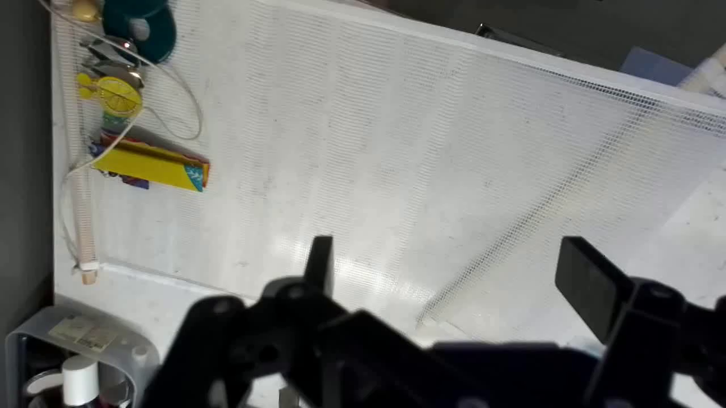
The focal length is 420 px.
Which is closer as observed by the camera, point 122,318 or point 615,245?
point 615,245

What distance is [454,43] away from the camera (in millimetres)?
303

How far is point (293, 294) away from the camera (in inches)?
4.45

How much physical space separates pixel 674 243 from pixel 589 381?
1.135 feet

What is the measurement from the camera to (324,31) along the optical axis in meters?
0.32

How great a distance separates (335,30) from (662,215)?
0.30 metres

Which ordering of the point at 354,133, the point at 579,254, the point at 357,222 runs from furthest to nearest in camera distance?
1. the point at 357,222
2. the point at 354,133
3. the point at 579,254

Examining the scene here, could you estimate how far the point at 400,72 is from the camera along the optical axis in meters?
0.32

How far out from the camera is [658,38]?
327 mm

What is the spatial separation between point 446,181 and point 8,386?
0.55 metres

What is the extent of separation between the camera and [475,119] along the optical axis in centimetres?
32.6

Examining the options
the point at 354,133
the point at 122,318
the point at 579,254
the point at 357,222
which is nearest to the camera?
the point at 579,254

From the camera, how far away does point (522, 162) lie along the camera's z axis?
335mm

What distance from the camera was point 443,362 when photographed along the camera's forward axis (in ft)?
0.26

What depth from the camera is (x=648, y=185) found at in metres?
0.33

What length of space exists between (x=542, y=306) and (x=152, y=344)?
0.43 meters

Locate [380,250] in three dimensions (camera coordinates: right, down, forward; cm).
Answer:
(1.3, 4.2, 38.7)

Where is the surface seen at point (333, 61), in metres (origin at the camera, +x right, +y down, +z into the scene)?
(-0.026, -0.112, 0.323)

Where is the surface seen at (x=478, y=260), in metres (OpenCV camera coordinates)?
(0.101, 0.050, 0.377)

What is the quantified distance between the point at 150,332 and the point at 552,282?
43.4cm

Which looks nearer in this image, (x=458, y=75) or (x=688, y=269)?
(x=458, y=75)

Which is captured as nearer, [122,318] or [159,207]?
[159,207]

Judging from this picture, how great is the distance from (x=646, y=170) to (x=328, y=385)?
32.8 cm
